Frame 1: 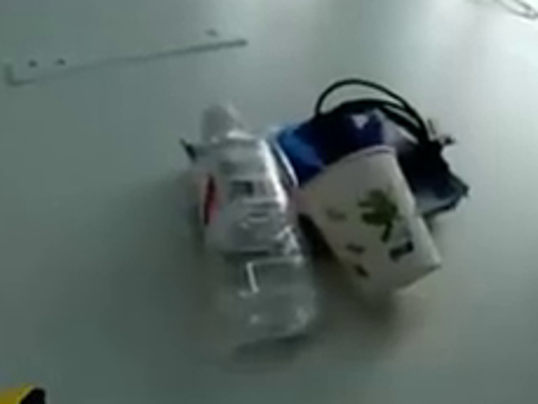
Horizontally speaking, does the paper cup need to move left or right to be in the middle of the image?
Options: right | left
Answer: left
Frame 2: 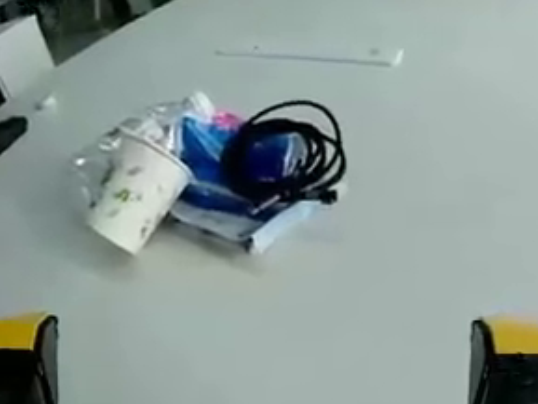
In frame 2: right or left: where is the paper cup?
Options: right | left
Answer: left
